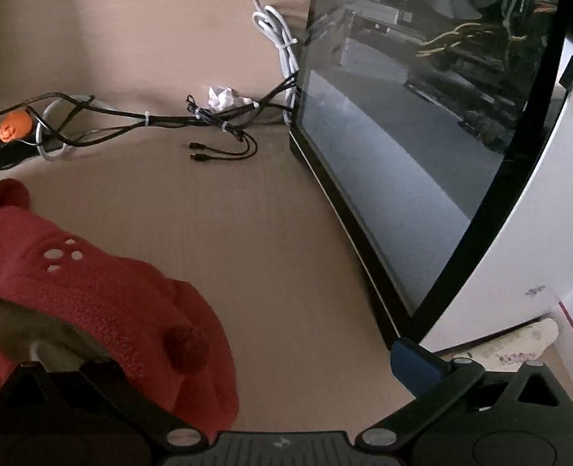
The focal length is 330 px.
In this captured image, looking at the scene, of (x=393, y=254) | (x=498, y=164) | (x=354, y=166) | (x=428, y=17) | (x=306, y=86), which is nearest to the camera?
(x=498, y=164)

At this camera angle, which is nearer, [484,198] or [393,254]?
[484,198]

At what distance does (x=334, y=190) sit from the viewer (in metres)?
0.35

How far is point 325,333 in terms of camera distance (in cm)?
24.2

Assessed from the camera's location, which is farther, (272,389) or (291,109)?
(291,109)

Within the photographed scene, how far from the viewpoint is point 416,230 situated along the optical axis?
0.22m

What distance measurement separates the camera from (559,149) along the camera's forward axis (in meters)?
0.11

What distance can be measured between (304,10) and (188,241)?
1.214 ft

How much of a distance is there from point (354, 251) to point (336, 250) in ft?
0.06

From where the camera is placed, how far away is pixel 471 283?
16.6 cm

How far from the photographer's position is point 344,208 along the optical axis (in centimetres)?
32.3

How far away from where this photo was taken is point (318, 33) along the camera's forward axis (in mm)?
346

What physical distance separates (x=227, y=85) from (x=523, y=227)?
44.1 centimetres

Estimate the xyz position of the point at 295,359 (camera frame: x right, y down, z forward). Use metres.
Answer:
(0.006, 0.089, 0.222)

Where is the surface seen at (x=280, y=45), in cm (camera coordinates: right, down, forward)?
(-0.7, -26.8, 42.0)

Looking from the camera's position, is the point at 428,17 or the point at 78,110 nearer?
the point at 428,17

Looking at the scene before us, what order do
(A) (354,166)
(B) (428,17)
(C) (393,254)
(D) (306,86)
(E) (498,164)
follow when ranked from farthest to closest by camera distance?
(D) (306,86)
(A) (354,166)
(C) (393,254)
(B) (428,17)
(E) (498,164)

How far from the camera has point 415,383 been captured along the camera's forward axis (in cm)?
9.7

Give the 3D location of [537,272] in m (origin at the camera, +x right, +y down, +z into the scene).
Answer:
(0.178, 0.024, 0.185)

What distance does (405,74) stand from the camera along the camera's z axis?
0.714ft

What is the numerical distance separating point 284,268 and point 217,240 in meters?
0.07

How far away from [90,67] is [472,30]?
1.557 feet

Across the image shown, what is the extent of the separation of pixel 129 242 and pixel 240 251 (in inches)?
4.16
